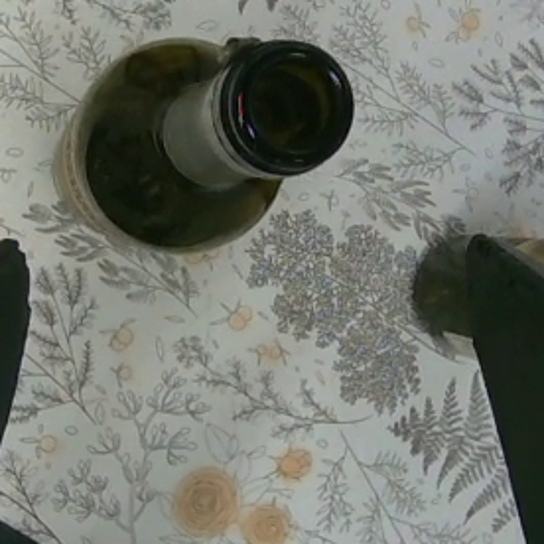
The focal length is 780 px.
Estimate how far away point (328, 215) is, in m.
0.473
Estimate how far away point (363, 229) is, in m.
0.479
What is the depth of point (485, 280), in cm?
13.7
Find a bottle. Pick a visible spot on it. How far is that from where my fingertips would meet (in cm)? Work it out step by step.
Where the fingertips would meet: at (242, 261), depth ≈ 14.9 cm
Bottle: at (180, 142), depth ≈ 20.2 cm
Forward = object depth − fingertip depth = 20.2 − 14.9 = 5.3 cm
Right of the fingertips ≈ -1.7 cm
Down from the fingertips ≈ -2.4 cm
Total distance = √(forward² + right² + down²) = √(5.3² + (-1.7)² + (-2.4)²) = 6.1 cm
